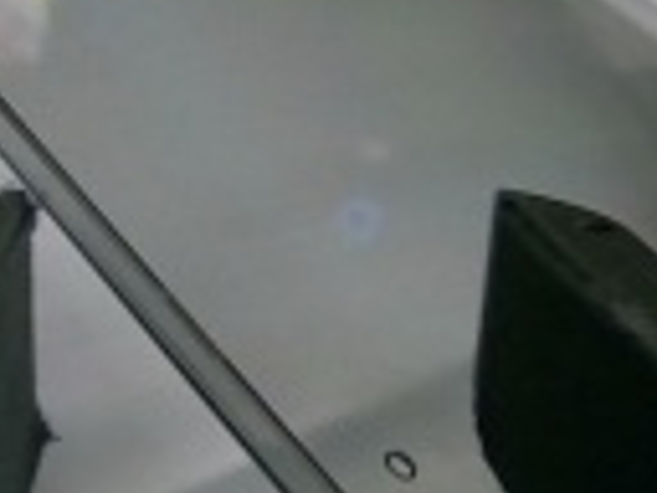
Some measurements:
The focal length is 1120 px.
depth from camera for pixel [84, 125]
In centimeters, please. 14 cm
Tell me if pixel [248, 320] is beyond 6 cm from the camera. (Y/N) Y
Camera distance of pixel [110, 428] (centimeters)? 13 cm
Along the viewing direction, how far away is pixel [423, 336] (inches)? 7 in
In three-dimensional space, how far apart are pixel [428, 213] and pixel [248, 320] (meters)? 0.06 m
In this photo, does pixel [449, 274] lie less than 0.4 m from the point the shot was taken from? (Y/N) Y
